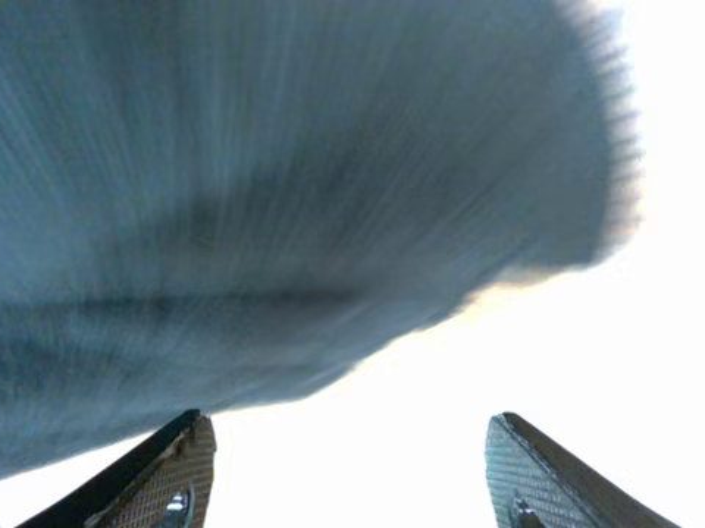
The photo places point (x=325, y=446) at a depth of 299 mm.
The photo places point (x=519, y=335) at a depth of 221 mm.
The photo places point (x=533, y=368) at a depth of 217 mm.
The photo places point (x=475, y=377) at a depth of 235 mm.
The photo places point (x=423, y=357) at a depth of 252 mm.
The photo places point (x=448, y=364) at a depth of 244 mm.
